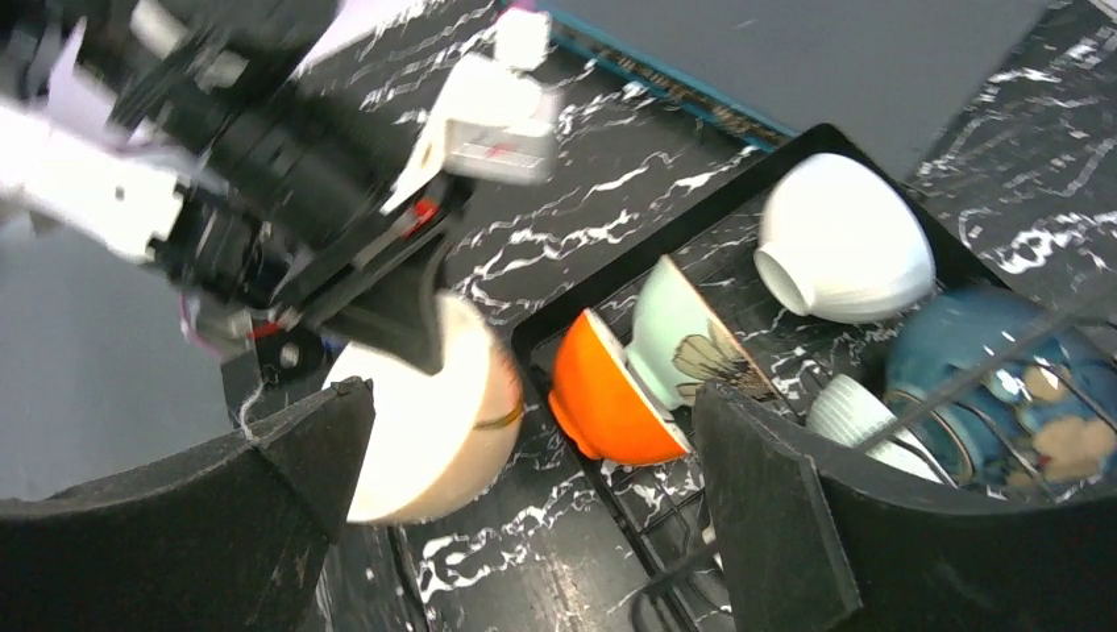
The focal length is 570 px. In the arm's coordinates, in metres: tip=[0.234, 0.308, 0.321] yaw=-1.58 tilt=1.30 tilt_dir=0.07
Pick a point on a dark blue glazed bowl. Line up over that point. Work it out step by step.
Dark blue glazed bowl: at (967, 323)
Where the gripper would land: (650, 505)
Error right in the picture ≈ 0.189 m
Error up in the picture ≈ 0.078 m
Picture right, in the arm's axes = (cos(yaw), sin(yaw)) = (cos(-1.58), sin(-1.58)) = (-0.009, -1.000)
Picture up, in the arm's axes = (-sin(yaw), cos(yaw)) = (1.000, -0.009)
Move = error right × picture right + error up × picture up = 0.189 × (-0.009, -1.000) + 0.078 × (1.000, -0.009) = (0.076, -0.190) m
New position = tip + move = (0.234, 0.308) + (0.076, -0.190) = (0.310, 0.118) m
Length of the move = √(0.076² + (-0.190)²) = 0.205 m
Already lined up (within 0.02 m)? 0.205 ≥ 0.02, so no
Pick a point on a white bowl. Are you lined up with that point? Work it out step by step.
White bowl: at (847, 415)
Where the gripper would land: (650, 505)
Error right in the picture ≈ 0.122 m
Error up in the picture ≈ 0.034 m
Picture right, in the arm's axes = (cos(yaw), sin(yaw)) = (cos(-1.58), sin(-1.58)) = (-0.009, -1.000)
Picture up, in the arm's axes = (-sin(yaw), cos(yaw)) = (1.000, -0.009)
Move = error right × picture right + error up × picture up = 0.122 × (-0.009, -1.000) + 0.034 × (1.000, -0.009) = (0.033, -0.122) m
New position = tip + move = (0.234, 0.308) + (0.033, -0.122) = (0.267, 0.186) m
Length of the move = √(0.033² + (-0.122)²) = 0.126 m
Lined up (within 0.02 m)? 0.126 ≥ 0.02, so no
